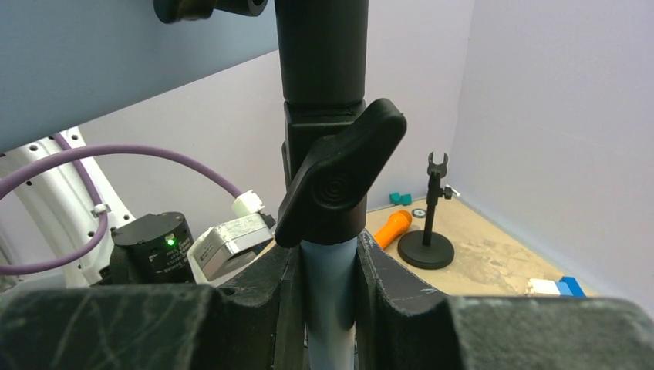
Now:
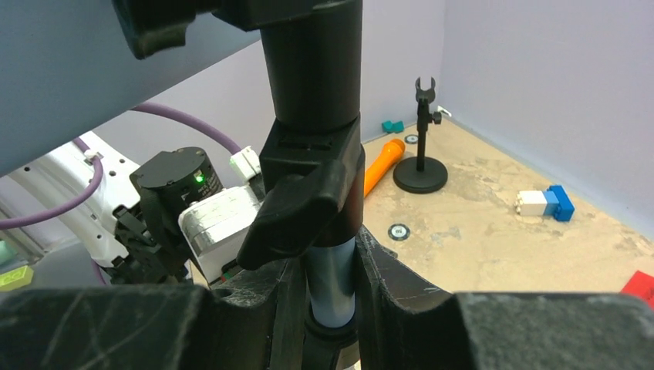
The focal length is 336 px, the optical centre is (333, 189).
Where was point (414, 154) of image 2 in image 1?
[421, 228]
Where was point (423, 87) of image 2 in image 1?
[436, 161]
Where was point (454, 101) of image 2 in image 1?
[463, 182]
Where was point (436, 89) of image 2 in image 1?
[448, 166]
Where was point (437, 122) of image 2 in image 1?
[447, 197]
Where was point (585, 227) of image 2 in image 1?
hidden
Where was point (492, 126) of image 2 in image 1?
[501, 210]
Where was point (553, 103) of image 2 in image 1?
[564, 193]
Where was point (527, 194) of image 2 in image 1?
[539, 283]
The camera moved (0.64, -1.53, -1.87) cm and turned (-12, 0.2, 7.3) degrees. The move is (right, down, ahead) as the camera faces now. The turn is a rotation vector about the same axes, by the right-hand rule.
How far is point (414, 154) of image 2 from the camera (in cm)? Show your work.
Match in image 1: (421, 228)
Lens distortion: small
Corrected for the turn = (421, 228) rotated by (12, -0.2, -7.3) degrees = (420, 146)
Parallax in y = 146 - 154 = -8 px, too small to triangulate
Depth ~ 79.0 cm
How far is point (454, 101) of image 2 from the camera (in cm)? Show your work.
Match in image 1: (463, 182)
Lens distortion: small
Corrected for the turn = (463, 182) rotated by (12, -0.2, -7.3) degrees = (459, 93)
Parallax in y = 93 - 101 = -8 px, too small to triangulate
Depth ~ 89.7 cm
